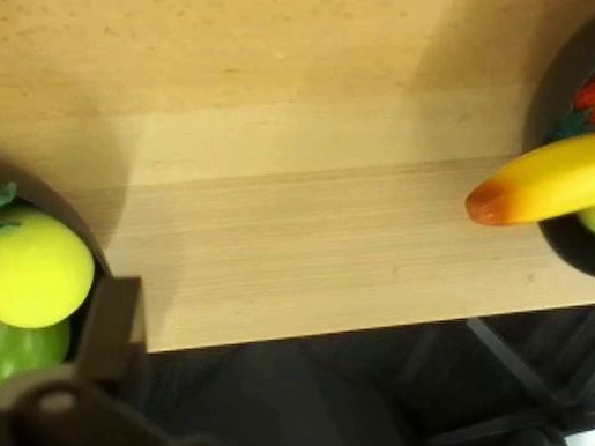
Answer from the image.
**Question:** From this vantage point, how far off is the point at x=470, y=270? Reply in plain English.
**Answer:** It's roughly 50.6 cm from the lens.

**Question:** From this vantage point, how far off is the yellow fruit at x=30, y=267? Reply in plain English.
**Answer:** It's roughly 39.2 cm from the lens.

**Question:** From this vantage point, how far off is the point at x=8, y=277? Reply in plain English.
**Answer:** It's roughly 39.2 cm from the lens.

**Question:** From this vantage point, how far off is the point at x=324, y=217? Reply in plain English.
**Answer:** It's roughly 47.1 cm from the lens.

